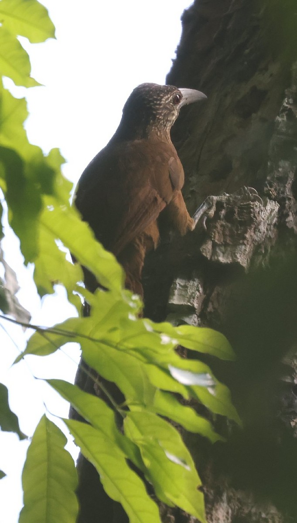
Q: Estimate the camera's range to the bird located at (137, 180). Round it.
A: 21 in
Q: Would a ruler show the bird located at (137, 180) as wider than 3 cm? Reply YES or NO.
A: YES
